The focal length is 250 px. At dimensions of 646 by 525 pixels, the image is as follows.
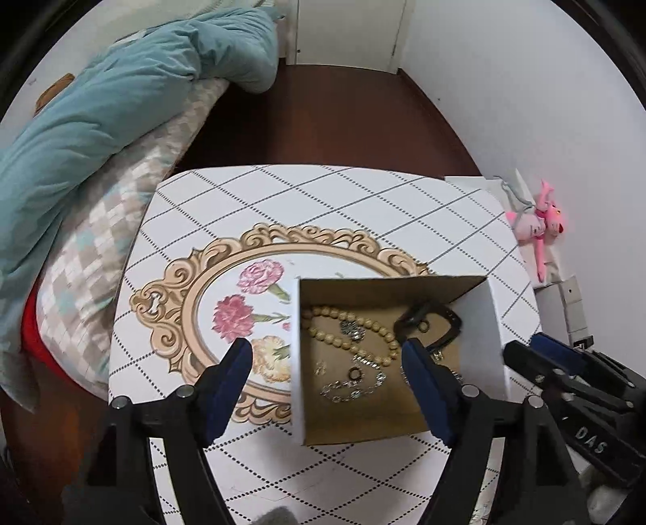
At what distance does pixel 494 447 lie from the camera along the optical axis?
0.19 metres

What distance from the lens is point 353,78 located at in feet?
4.64

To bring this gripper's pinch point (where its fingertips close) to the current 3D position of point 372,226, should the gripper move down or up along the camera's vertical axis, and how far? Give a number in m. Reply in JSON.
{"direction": "up", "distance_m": 0.093}

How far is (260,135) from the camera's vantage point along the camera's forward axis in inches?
39.73

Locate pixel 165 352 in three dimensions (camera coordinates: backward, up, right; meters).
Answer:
(-0.208, -0.080, -0.165)

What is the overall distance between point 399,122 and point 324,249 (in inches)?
51.19

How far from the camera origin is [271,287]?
0.25m

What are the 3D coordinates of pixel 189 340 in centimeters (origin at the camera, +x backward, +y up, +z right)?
(-21.7, -6.6, -13.7)

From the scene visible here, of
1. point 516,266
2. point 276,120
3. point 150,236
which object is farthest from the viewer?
point 276,120

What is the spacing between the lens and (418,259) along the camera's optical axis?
0.28 metres

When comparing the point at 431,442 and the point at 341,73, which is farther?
the point at 341,73

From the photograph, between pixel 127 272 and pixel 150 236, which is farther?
pixel 150 236

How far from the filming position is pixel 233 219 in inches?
10.93

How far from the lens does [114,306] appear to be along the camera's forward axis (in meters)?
0.24

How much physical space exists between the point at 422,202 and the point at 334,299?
202 millimetres

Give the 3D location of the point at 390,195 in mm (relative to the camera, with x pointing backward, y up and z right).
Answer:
(-315, 107, 87)

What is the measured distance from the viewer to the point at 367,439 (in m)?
0.14

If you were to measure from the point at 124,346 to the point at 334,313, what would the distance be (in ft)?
0.78

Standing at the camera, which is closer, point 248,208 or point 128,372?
point 128,372

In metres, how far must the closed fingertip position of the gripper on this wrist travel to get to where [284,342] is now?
0.11

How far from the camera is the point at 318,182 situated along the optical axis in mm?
312

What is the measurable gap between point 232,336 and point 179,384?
78mm

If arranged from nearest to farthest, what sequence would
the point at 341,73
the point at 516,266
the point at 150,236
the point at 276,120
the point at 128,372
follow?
the point at 128,372
the point at 150,236
the point at 516,266
the point at 276,120
the point at 341,73

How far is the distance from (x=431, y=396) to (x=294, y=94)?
1.63 m

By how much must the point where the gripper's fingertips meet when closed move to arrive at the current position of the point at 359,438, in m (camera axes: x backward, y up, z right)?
(-0.009, -0.076, 0.023)

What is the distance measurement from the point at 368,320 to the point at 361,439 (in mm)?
117

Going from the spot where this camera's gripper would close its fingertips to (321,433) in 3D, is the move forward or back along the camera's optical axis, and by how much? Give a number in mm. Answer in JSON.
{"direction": "forward", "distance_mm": 32}
